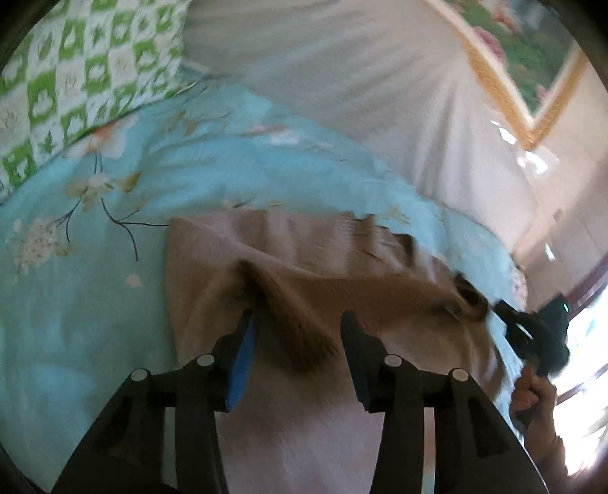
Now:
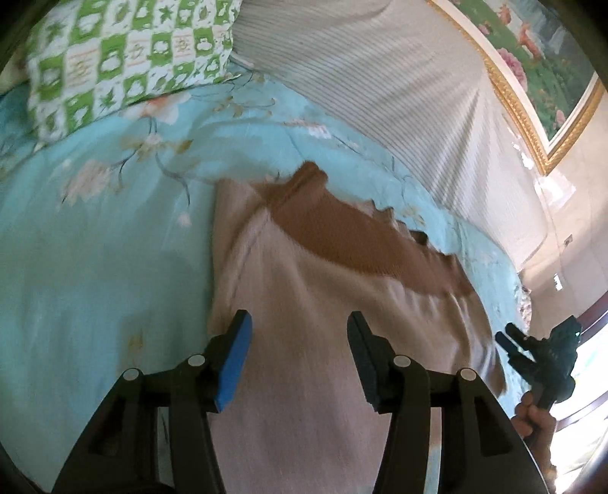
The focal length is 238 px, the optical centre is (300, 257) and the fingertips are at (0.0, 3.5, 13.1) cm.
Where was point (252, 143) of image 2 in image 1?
[206, 165]
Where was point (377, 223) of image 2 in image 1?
[359, 236]
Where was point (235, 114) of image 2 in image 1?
[186, 133]
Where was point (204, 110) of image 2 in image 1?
[153, 133]
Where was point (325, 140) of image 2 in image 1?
[291, 146]
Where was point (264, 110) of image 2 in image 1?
[220, 122]
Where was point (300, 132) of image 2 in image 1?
[261, 141]
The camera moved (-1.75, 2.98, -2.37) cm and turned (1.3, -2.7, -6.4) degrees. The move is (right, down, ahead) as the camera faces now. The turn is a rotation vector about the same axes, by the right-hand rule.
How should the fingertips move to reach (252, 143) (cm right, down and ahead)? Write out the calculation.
Match in image 1: (206, 165)
Lens distortion: too large to triangulate
Depth ≈ 23.1 cm
Right of the camera ≈ -5.2 cm
Down from the camera ≈ -12.2 cm
From the fingertips = (right, down, depth) - fingertips = (-5.2, -12.2, 23.1) - (0.0, 3.5, 13.1) = (-5.2, -15.7, 10.0) cm
Would the fingertips close on that exact spot? no
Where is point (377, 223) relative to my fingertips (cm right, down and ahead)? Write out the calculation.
Match in image 1: (359, 236)
Lens distortion: small
With the camera's turn undone = (359, 236) rotated by (-1.3, 2.7, 6.4) degrees = (373, 249)
Disparity in y = 249 - 223 = 26 px
Pixels from centre = 249 - 257 = -8 px
Depth = (focal length * move down - pixels from centre * move ahead) / disparity = (238 * 2.98 - (-8) * (-2.37)) / 26 = (709.24 - 18.96) / 26 = 690.28 / 26 = 26.5 cm
Right of the camera ≈ 8.9 cm
Down from the camera ≈ -3.9 cm
From the fingertips = (right, down, depth) - fingertips = (8.9, -3.9, 26.5) - (0.0, 3.5, 13.1) = (8.9, -7.4, 13.4) cm
Would the fingertips close on that exact spot? no
